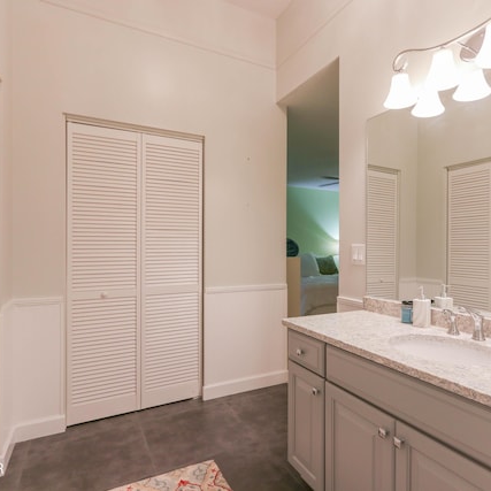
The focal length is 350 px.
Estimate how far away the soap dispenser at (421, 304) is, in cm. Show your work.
Edges: (422, 285), (421, 327)
Real size ≈ 20.7 cm
Apparent size = √((422 - 421)² + (327 - 285)²) = 42 px
Distance from the camera = focal length · real size / apparent size = 350 · 20.7 / 42 = 172.5 cm
